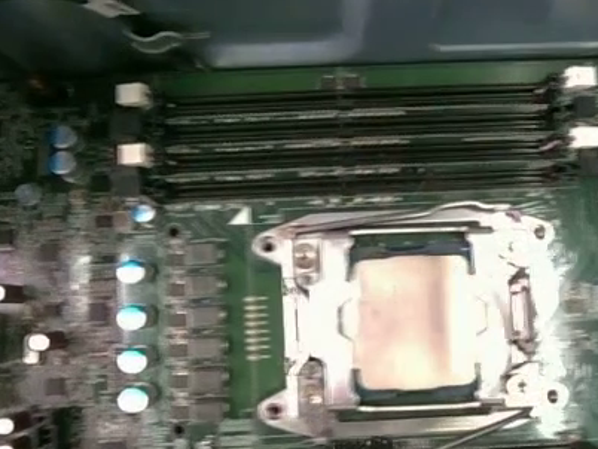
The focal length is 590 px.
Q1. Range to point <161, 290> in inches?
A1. 8.0 inches.

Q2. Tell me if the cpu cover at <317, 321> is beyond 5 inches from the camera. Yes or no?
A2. Yes.

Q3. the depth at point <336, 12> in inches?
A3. 7.1 inches.

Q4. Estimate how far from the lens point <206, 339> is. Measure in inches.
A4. 7.6 inches.

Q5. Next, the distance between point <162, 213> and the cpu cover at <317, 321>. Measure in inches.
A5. 2.5 inches.

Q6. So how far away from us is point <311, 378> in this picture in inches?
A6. 7.6 inches.

